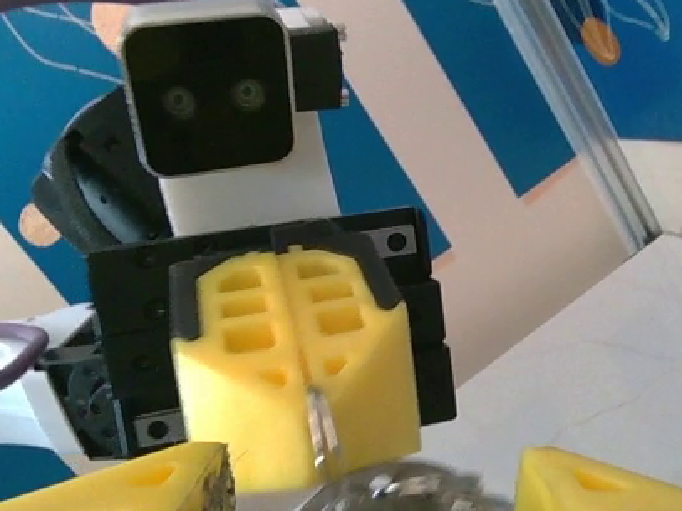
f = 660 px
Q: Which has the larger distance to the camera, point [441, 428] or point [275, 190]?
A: point [441, 428]
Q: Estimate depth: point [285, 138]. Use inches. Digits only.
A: 7.4
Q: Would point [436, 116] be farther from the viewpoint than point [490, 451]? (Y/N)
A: Y.
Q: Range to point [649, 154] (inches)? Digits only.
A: 30.8
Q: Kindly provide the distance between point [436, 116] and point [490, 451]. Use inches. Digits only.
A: 15.7
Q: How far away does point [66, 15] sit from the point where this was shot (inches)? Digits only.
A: 27.9
